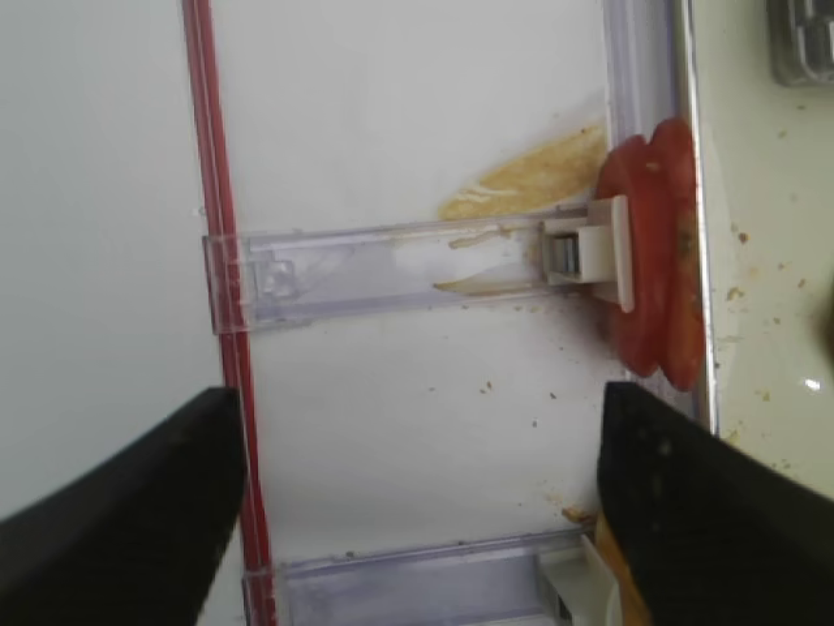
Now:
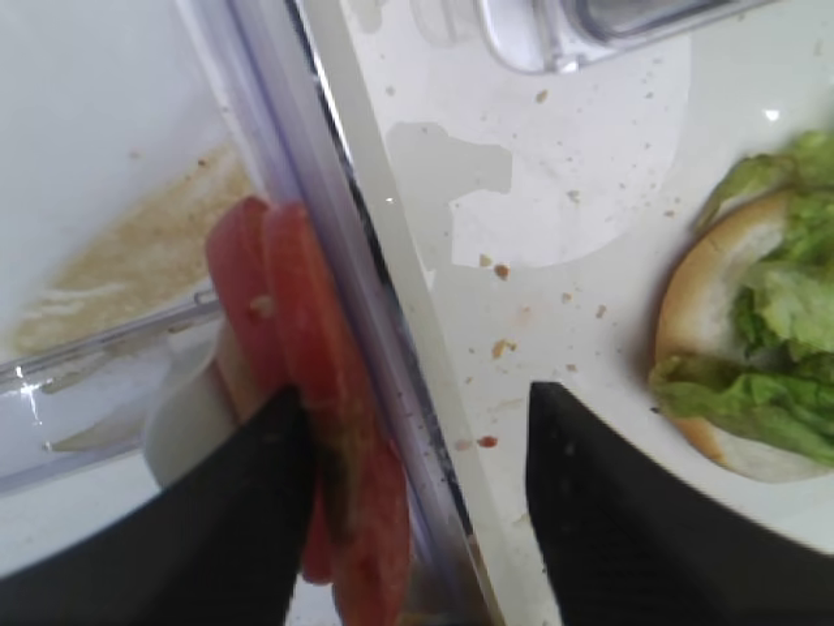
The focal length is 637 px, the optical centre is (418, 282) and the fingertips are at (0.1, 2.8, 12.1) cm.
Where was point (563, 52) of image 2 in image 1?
out of view
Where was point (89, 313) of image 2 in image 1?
[490, 205]
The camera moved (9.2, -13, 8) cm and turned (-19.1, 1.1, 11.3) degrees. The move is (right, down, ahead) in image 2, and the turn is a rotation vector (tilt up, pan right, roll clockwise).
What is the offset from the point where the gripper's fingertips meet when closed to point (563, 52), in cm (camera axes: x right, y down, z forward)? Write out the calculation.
Same point in image 1: out of view, so can't triangulate
Depth ≈ 10.5 cm
Right of the camera = (x − centre x) × depth ÷ focal length = (563 − 418) × 10.5 ÷ 637 = 2.4 cm
Down from the camera = (y − centre y) × depth ÷ focal length = (52 − 282) × 10.5 ÷ 637 = -3.8 cm
From the fingertips = (right, down, depth) − fingertips = (2.4, -3.8, 10.5) − (0.1, 2.8, 12.1) = (2.3, -6.6, -1.6) cm
Between the fingers? no
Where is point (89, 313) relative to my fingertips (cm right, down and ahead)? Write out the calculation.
Same point in image 1: (490, 205)
Lens distortion: small
Corrected for the turn = (490, 205) rotated by (19.1, -1.1, -11.3) degrees = (444, -40)
Shift in x = 444 − 89 = 355 px
Pixels from centre = 444 − 418 = 26 px
Depth = (focal length × move right − pixels from centre × move ahead) ÷ shift = (637 × 9.2 − 26 × 8) ÷ 355 = (5860.4 − 208) ÷ 355 = 5652.4 ÷ 355 = 15.9 cm
Right of the camera = (x − centre x) × depth ÷ focal length = (89 − 418) × 15.9 ÷ 637 = -8.2 cm
Down from the camera = (y − centre y) × depth ÷ focal length = (313 − 282) × 15.9 ÷ 637 = 0.8 cm
From the fingertips = (right, down, depth) − fingertips = (-8.2, 0.8, 15.9) − (0.1, 2.8, 12.1) = (-8.3, -2.0, 3.8) cm
Between the fingers? no
